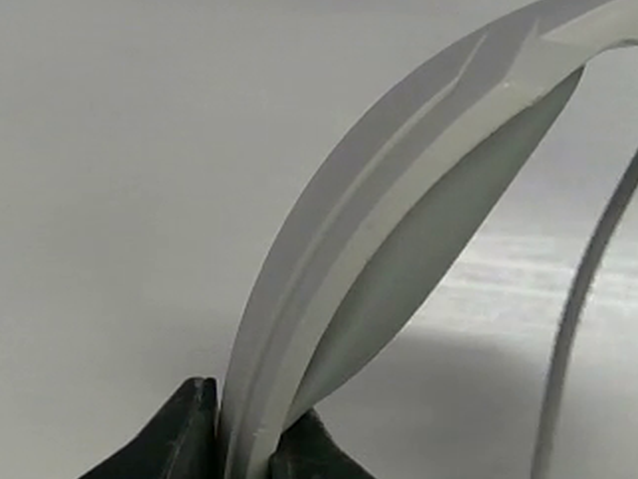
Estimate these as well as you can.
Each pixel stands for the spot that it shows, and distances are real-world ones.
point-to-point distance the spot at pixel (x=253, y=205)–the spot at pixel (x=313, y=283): 24 centimetres
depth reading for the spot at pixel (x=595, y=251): 35 centimetres
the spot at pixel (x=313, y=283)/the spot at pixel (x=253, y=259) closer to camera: The spot at pixel (x=313, y=283)
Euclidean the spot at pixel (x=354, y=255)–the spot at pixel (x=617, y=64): 31 centimetres
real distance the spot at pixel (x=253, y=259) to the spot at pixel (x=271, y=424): 24 centimetres
